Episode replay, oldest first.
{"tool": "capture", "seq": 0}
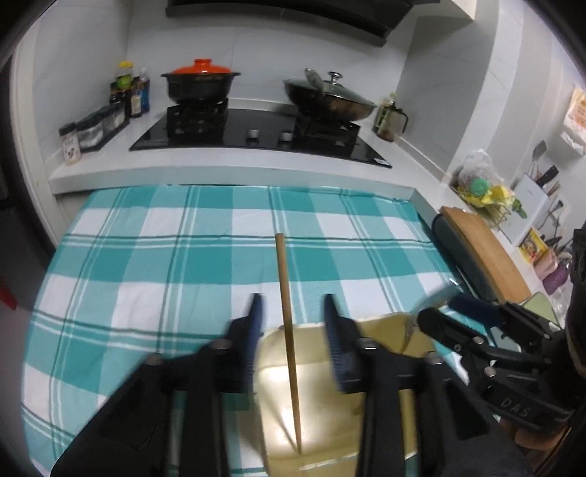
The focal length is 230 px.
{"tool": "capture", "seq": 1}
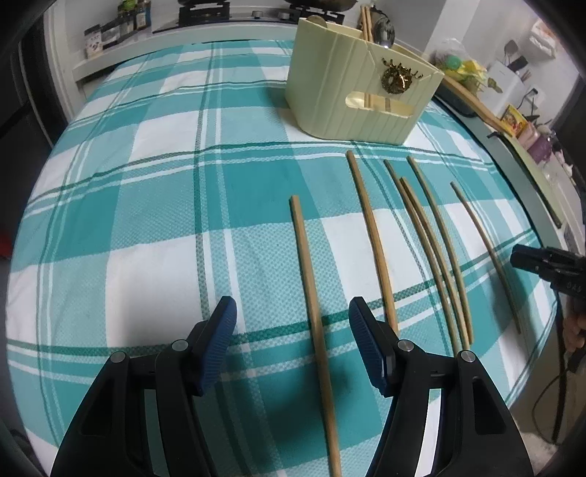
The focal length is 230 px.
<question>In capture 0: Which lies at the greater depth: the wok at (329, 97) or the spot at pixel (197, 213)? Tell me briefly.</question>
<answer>Farther: the wok at (329, 97)</answer>
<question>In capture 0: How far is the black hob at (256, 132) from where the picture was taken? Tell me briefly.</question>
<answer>Approximately 53.7 centimeters.</answer>
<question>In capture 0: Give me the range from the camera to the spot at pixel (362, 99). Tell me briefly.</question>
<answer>Approximately 59.3 centimeters.</answer>
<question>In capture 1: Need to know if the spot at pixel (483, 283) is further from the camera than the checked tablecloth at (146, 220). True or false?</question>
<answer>true</answer>
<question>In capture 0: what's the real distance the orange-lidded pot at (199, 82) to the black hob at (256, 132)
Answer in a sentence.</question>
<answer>It's about 23.1 centimeters.</answer>
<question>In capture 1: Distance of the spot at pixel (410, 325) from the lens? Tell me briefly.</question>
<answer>Maybe 15.0 centimeters.</answer>
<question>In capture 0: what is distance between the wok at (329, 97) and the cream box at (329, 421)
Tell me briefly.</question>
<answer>68.8 centimeters</answer>
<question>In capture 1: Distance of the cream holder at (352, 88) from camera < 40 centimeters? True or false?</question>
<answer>true</answer>
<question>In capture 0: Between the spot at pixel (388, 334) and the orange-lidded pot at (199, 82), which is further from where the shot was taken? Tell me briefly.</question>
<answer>the orange-lidded pot at (199, 82)</answer>
